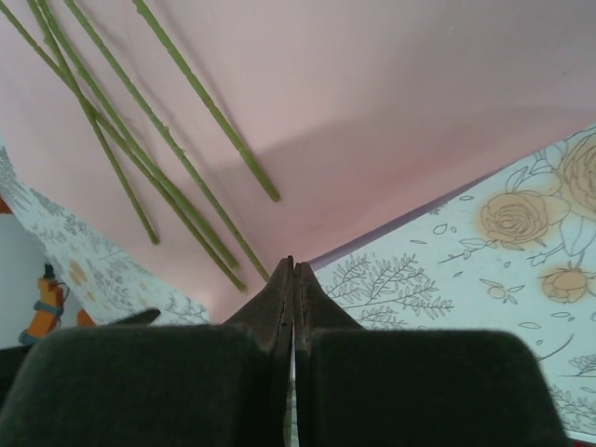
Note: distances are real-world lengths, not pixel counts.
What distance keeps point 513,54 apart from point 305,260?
0.165 meters

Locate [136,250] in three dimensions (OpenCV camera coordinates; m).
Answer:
(-0.176, 0.031, 0.393)

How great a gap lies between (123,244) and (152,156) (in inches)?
6.29

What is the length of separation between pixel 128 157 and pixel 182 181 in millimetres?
66

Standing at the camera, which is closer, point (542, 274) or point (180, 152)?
point (542, 274)

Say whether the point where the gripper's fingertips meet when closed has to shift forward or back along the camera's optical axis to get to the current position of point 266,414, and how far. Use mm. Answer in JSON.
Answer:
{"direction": "back", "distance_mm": 94}

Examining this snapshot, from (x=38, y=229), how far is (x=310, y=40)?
560mm

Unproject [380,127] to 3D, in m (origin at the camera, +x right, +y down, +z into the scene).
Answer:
(0.039, -0.046, 0.175)

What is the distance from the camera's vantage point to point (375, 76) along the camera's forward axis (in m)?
0.165

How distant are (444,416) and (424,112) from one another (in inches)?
6.02

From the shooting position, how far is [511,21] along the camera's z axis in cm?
13.0

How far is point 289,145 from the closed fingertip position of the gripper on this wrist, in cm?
8.7

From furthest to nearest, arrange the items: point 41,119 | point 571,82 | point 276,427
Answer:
point 41,119
point 571,82
point 276,427

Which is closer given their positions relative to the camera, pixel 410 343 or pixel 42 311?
pixel 410 343

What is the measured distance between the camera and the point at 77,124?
1.082 feet

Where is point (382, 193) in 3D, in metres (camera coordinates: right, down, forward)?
(0.043, -0.015, 0.193)

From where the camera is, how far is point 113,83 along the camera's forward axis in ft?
0.883

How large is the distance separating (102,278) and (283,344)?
0.510 m

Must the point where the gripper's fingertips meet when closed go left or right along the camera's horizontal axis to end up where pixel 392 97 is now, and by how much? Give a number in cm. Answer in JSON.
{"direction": "right", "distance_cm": 4.4}

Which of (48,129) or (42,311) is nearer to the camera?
(48,129)

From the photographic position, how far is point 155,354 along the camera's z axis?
3.3 centimetres

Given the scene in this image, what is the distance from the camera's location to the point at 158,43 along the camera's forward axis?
0.224 meters

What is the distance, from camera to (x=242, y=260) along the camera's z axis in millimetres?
292

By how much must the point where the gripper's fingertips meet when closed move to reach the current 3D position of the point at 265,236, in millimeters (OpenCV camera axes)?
(-22, -9, 112)

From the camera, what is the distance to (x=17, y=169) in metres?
0.471

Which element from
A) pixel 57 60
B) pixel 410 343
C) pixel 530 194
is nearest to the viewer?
pixel 410 343

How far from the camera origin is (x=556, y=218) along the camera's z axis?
15.4 cm
